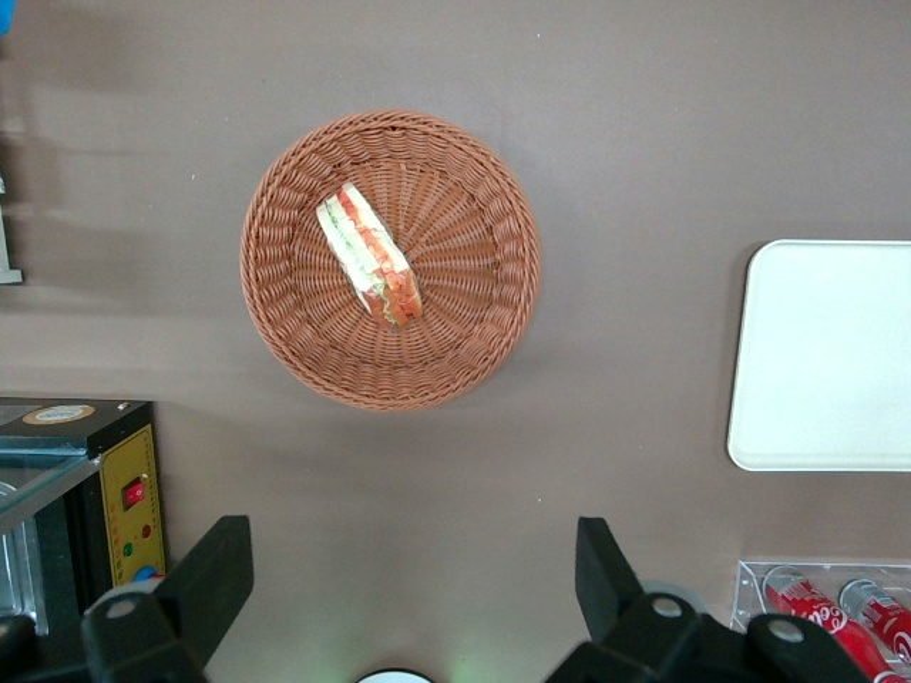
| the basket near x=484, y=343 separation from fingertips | 42.4cm |
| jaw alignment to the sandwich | Left by 6.3cm, up by 7.8cm |
